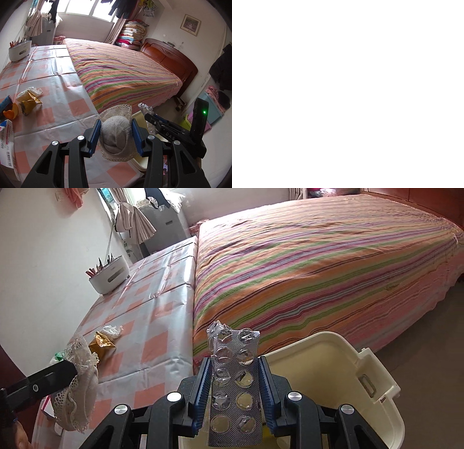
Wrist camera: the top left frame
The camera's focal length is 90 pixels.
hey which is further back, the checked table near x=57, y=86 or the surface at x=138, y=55 surface at x=138, y=55
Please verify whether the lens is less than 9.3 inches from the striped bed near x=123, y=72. No
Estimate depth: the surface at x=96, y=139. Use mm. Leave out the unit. 85
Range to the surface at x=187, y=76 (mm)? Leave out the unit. 1465
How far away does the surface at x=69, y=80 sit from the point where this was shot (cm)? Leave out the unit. 33.1
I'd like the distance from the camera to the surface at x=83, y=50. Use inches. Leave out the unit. 27.3
